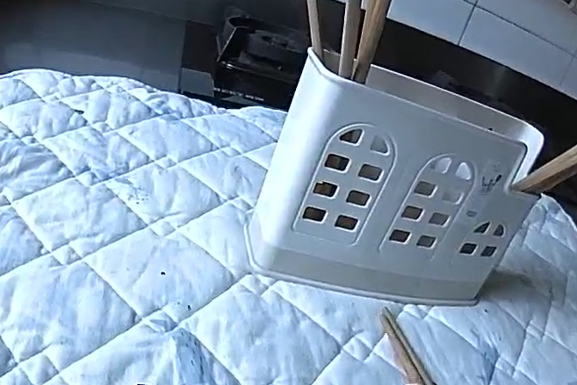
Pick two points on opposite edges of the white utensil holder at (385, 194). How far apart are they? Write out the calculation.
Physical span ≈ 15.5 cm
Opposite edges: (363, 293), (435, 86)
Span in pixels = √((435 - 363)² + (293 - 86)²) = 219 px
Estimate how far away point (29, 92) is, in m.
0.475
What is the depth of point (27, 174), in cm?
36.9
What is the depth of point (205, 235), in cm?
37.8
